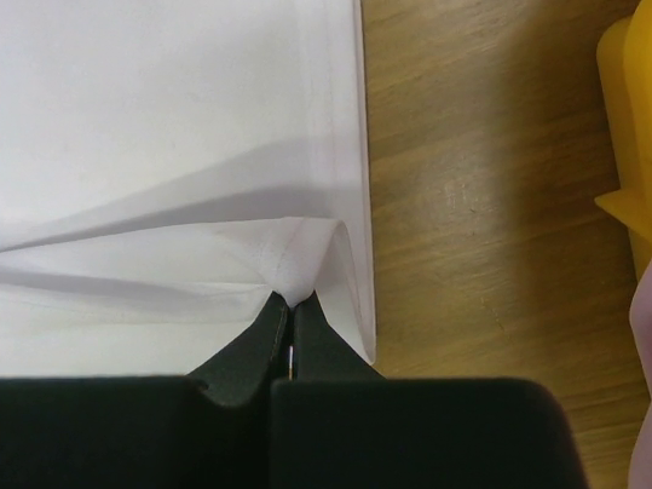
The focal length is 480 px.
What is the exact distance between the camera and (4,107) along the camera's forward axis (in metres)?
0.167

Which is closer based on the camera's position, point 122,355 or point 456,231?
point 456,231

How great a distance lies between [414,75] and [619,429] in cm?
16.8

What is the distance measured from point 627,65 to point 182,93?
5.08 inches

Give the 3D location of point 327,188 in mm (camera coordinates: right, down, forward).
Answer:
(0, -20, 170)

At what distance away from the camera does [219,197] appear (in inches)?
6.88

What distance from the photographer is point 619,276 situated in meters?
0.174

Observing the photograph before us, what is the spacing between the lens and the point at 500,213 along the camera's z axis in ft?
0.551

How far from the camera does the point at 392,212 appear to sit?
0.171 metres

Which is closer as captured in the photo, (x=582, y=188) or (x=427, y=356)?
(x=582, y=188)

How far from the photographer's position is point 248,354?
0.091 meters

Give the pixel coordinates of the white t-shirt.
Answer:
(143, 85)

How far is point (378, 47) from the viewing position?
0.150 m

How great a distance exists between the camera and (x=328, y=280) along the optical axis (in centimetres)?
17.0

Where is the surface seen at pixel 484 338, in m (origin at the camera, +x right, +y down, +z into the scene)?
(0.062, 0.037, 0.189)

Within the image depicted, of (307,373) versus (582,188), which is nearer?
(307,373)

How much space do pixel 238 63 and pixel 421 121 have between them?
64mm

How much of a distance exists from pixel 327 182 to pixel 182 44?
0.067 metres
